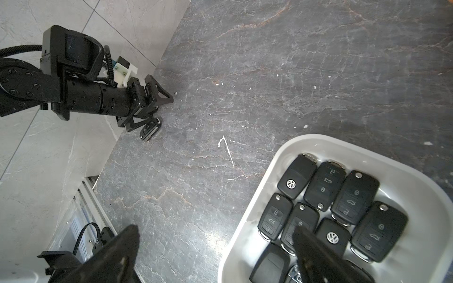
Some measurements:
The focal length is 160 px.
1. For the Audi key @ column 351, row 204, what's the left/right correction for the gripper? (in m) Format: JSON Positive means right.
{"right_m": 0.172}
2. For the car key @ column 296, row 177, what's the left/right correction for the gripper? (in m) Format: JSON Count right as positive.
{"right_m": 0.118}
